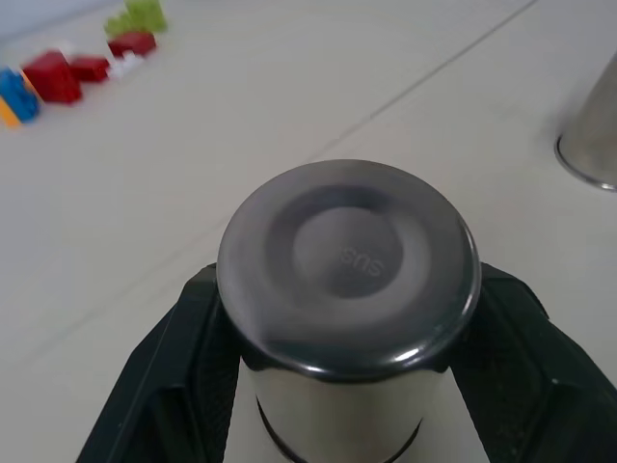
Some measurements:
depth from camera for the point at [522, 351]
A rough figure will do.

6 centimeters.

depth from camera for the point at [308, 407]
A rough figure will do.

7 centimeters.

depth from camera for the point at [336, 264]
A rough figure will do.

7 centimeters.

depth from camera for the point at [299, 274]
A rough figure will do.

7 centimeters.

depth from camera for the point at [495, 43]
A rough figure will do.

30 centimeters.

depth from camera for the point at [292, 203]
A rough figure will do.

8 centimeters.

